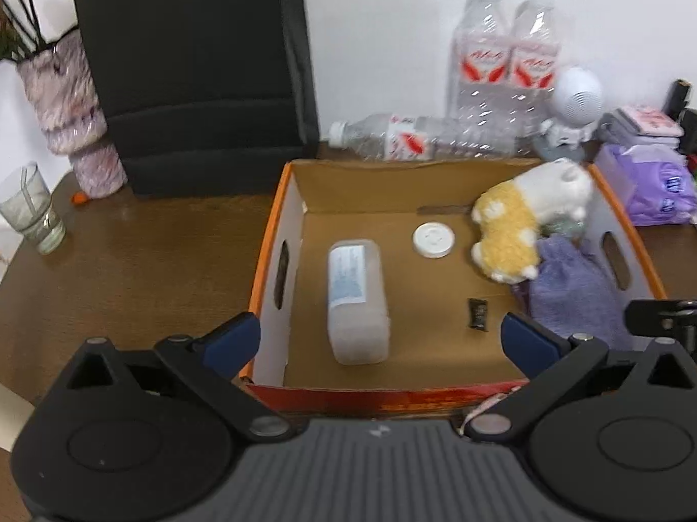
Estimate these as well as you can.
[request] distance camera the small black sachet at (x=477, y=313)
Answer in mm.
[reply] roughly 324 millimetres
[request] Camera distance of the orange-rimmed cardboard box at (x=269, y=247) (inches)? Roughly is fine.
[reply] roughly 12 inches
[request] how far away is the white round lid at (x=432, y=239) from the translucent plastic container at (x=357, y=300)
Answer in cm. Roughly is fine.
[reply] roughly 14 centimetres
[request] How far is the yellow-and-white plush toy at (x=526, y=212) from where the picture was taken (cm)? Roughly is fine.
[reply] roughly 33 centimetres
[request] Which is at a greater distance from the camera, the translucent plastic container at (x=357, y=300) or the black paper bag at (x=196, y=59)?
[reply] the black paper bag
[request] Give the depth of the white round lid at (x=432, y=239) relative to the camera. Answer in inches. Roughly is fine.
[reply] roughly 15 inches
